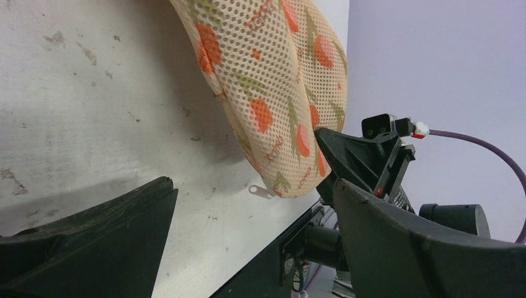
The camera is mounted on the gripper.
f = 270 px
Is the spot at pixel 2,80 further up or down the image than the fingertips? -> up
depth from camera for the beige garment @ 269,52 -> 153 mm
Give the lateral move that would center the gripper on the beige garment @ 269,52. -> right 9 mm
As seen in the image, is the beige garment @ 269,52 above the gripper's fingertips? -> yes
